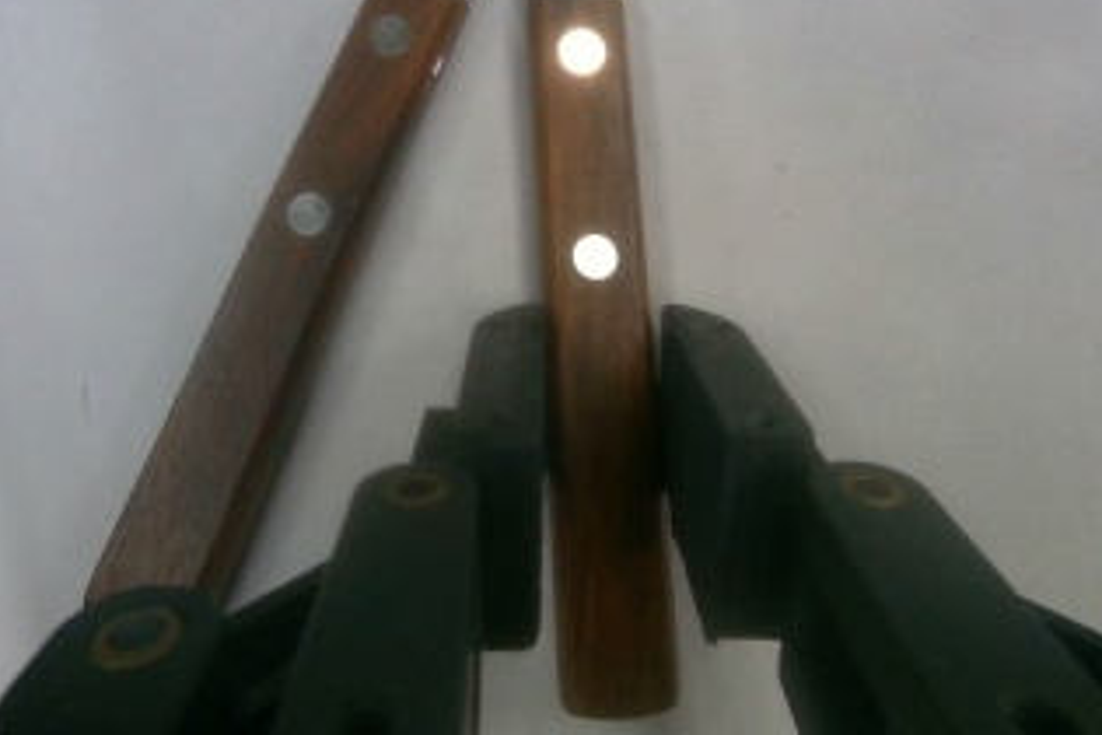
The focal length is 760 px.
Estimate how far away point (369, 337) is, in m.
0.112
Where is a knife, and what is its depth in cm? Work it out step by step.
Pixel: (176, 544)
Edges: (252, 229), (348, 273)
Size in the image = sqrt((348 - 252)^2 + (273 - 229)^2) = 106 px
Physical size ≈ 1.4 cm
Depth = focal length * physical size / size in the image = 760 * 1.4 / 106 = 10.0 cm
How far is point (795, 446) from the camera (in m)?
0.068
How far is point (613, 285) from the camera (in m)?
0.089
